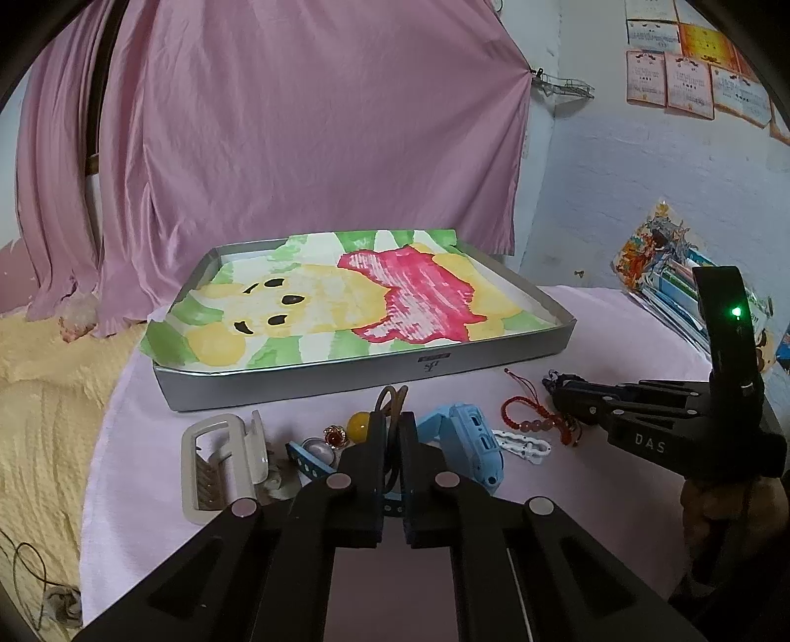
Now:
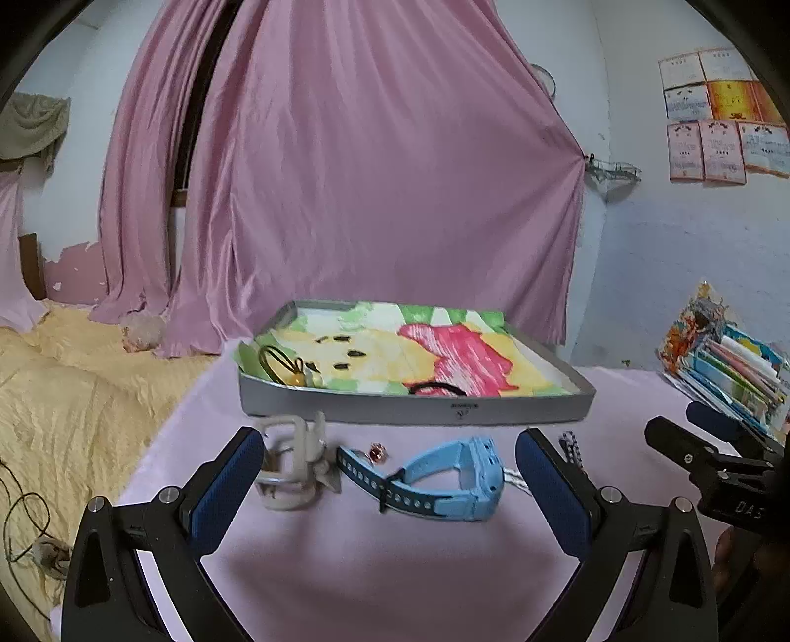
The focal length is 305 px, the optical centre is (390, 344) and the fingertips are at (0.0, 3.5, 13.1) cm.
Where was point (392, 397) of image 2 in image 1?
[343, 362]
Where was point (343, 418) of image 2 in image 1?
[289, 394]
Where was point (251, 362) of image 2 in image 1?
[168, 345]
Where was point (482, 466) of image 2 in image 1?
[474, 451]
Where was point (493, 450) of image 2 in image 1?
[484, 425]
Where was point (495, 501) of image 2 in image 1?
[494, 490]
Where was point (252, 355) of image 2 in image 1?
[168, 334]
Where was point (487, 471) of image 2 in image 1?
[482, 459]
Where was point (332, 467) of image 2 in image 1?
[286, 470]
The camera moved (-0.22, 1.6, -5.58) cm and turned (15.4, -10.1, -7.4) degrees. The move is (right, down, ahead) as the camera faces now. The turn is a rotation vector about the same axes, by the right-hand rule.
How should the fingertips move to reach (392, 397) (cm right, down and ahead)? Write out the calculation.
Same point in image 1: (343, 362)
Lens distortion: small
With the camera's turn undone = (343, 362) rotated by (-15.4, 10.1, 7.4) degrees = (389, 444)
Shift in y = 444 - 397 = 47 px
Pixels from centre = 444 - 344 = 100 px
Depth = (focal length * move down - pixels from centre * move ahead) / shift = (305 * 1.6 - 100 * (-5.58)) / 47 = (488 - (-558)) / 47 = 1046 / 47 = 22.3 cm
Right of the camera = (x - centre x) * depth / focal length = (392 - 390) * 22.3 / 305 = 0.1 cm
Down from the camera = (y - centre y) * depth / focal length = (397 - 344) * 22.3 / 305 = 3.9 cm
Offset = (right, down, depth) - fingertips = (0.1, 3.9, 22.3) - (0.0, 3.5, 13.1) = (0.1, 0.4, 9.2) cm
Would the fingertips close on that exact spot? no
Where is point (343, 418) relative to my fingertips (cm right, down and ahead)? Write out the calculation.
Same point in image 1: (289, 394)
Lens distortion: small
With the camera's turn undone = (289, 394) rotated by (-15.4, 10.1, 7.4) degrees = (330, 469)
Shift in y = 469 - 418 = 51 px
Pixels from centre = 469 - 344 = 125 px
Depth = (focal length * move down - pixels from centre * move ahead) / shift = (305 * 1.6 - 125 * (-5.58)) / 51 = (488 - (-697.5)) / 51 = 1185.5 / 51 = 23.2 cm
Right of the camera ≈ -3.7 cm
Down from the camera ≈ 5.8 cm
Offset = (right, down, depth) - fingertips = (-3.7, 5.8, 23.2) - (0.0, 3.5, 13.1) = (-3.7, 2.3, 10.1) cm
Would the fingertips close on that exact spot? no
